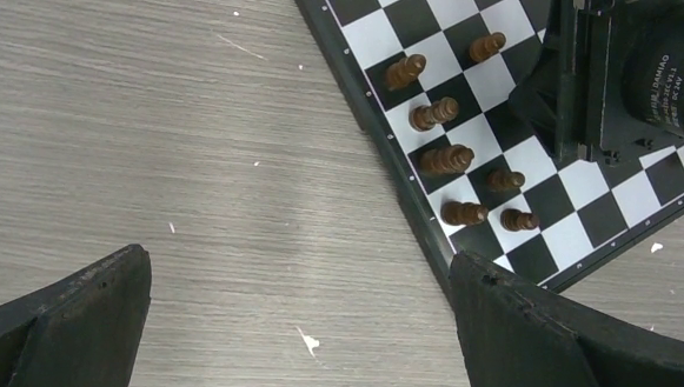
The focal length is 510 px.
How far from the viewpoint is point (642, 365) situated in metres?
0.067

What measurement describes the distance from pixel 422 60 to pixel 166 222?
0.623 feet

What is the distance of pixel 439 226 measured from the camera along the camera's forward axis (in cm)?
35.1

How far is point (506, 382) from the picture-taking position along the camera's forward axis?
109 millimetres

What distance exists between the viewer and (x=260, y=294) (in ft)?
1.111

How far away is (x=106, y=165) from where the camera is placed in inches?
12.47

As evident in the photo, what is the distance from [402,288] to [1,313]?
0.296 metres

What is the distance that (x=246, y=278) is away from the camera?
1.104 ft

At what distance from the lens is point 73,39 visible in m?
0.313

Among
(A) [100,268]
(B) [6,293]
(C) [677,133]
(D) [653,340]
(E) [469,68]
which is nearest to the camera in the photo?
(D) [653,340]

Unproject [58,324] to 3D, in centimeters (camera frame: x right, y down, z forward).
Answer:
(-5.2, 2.4, 8.9)

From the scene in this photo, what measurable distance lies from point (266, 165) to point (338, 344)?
0.132 metres

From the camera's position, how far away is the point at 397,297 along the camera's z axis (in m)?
0.361

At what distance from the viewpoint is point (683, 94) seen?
0.217m

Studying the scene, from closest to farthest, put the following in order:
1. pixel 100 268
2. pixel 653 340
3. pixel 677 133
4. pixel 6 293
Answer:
pixel 653 340 → pixel 100 268 → pixel 677 133 → pixel 6 293

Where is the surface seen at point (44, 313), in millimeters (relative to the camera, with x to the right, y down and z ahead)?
(-54, 22, 87)

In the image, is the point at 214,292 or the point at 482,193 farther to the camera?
the point at 482,193

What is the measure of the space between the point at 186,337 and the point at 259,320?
4.9cm

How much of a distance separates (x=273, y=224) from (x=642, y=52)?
22.5cm

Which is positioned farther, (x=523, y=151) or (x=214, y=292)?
(x=523, y=151)

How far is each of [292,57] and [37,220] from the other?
0.197 m

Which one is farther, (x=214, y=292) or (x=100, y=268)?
(x=214, y=292)

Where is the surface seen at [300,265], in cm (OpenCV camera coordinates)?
(-2.9, 4.9, 34.5)
